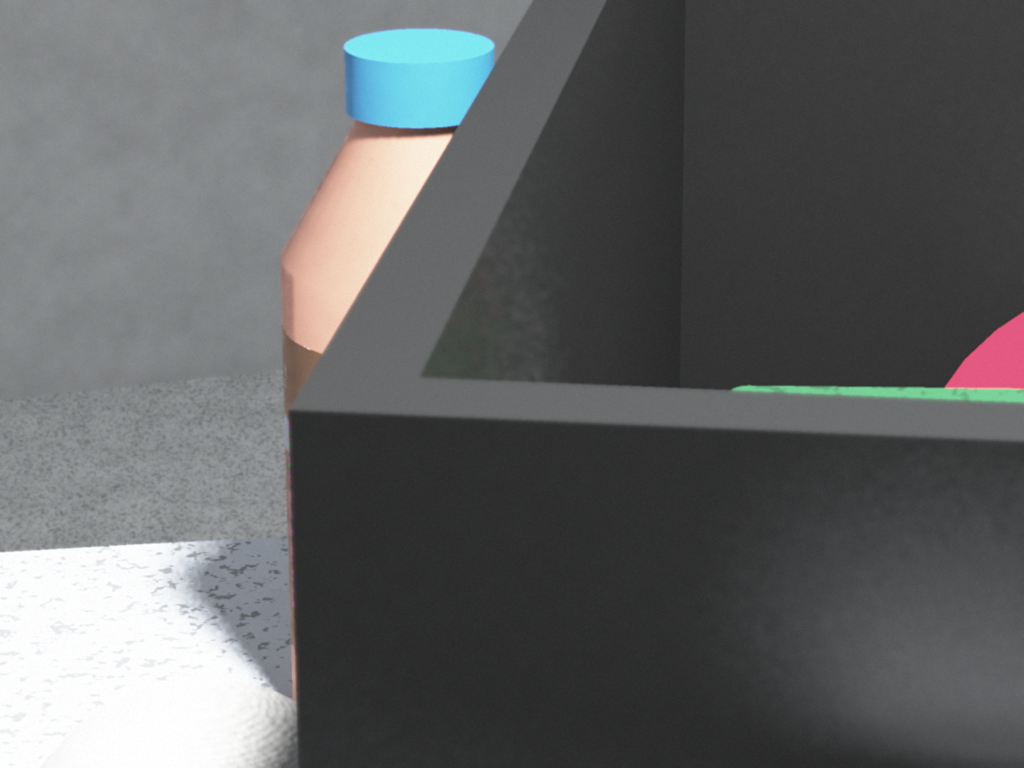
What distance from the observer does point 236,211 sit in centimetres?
347.9

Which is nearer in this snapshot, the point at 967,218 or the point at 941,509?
the point at 941,509

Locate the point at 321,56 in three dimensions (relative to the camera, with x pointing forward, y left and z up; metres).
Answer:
(3.454, 0.206, 0.354)

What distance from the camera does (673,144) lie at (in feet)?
2.329

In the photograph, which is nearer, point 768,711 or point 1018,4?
point 768,711

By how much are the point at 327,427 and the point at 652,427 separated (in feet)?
0.119

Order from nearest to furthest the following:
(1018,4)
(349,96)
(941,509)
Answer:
(941,509) → (349,96) → (1018,4)

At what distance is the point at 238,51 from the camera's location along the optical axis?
11.231ft

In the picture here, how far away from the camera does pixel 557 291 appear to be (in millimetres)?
498

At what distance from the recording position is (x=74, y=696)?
687 millimetres

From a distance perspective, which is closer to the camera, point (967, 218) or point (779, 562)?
point (779, 562)

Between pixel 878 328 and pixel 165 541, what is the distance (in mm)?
2370

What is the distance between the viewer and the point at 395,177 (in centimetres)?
63.2

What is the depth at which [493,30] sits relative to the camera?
11.507 ft

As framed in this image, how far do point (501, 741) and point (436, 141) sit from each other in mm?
283

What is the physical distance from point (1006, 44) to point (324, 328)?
0.602ft

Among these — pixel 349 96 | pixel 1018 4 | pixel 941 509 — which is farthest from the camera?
pixel 1018 4

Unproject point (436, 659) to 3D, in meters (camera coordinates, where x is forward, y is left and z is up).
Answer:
(0.362, 0.009, -0.031)

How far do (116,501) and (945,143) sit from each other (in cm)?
249.9

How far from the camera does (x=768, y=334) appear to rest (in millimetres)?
751

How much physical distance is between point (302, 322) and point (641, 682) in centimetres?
29.1

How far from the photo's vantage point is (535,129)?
1.543ft

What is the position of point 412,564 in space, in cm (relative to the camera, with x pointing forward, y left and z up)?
(35.8, 1.1, -2.0)
